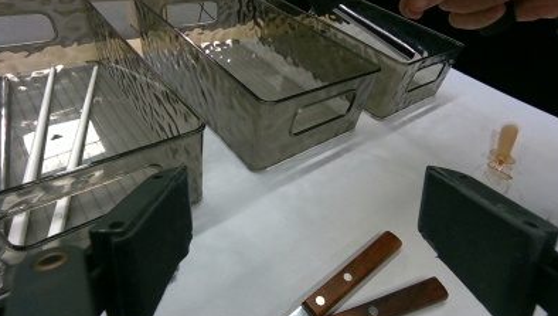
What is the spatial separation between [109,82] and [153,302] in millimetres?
333

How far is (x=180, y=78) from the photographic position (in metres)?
0.335

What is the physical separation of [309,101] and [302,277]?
0.139m

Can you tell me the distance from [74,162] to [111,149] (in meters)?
0.030

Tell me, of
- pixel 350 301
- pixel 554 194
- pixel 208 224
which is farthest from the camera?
pixel 554 194

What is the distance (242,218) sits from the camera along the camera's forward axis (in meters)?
0.244

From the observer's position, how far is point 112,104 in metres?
0.318

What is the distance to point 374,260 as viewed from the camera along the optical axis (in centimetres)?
22.3

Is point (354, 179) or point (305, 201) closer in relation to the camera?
point (305, 201)

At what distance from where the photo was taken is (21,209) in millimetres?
151

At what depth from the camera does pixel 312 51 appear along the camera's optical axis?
14.85 inches

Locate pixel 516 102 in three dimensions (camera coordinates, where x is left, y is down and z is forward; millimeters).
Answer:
(-379, -88, 485)

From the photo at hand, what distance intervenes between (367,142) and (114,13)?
0.359 m

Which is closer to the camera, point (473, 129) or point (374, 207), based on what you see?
point (374, 207)

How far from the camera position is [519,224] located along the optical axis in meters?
0.060

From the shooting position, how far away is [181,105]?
218 millimetres

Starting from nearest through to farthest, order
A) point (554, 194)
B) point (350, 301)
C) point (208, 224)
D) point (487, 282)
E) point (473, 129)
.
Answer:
point (487, 282), point (350, 301), point (208, 224), point (554, 194), point (473, 129)

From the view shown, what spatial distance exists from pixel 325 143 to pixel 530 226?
0.890 ft

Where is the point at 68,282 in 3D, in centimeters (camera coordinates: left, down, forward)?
(3.8, 2.3, 5.6)

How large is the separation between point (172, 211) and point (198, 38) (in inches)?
16.54

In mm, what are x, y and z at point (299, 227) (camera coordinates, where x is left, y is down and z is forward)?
(-17, 56, 246)

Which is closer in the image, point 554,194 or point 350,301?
point 350,301

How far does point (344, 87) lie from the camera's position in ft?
0.925
